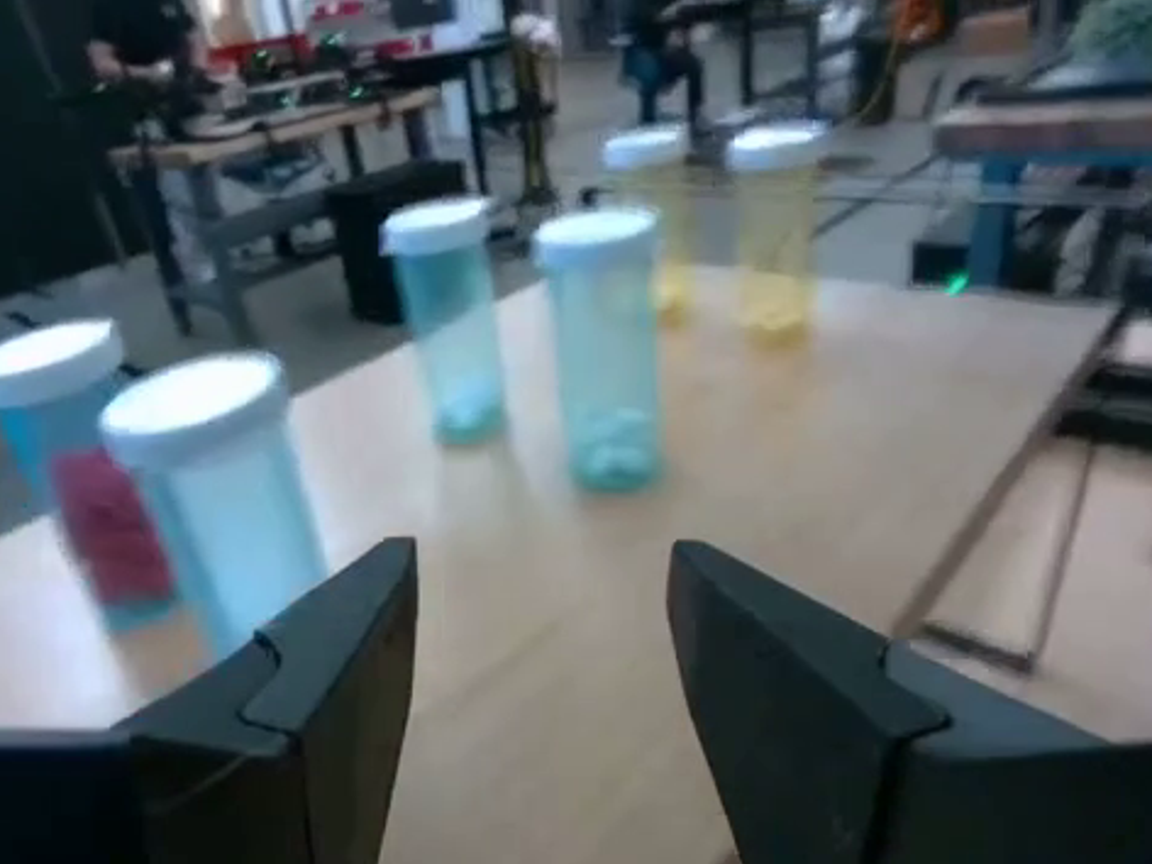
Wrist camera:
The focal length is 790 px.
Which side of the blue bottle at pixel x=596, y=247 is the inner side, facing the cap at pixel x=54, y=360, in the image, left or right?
Left
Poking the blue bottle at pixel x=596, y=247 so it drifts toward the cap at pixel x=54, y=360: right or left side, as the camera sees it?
Right
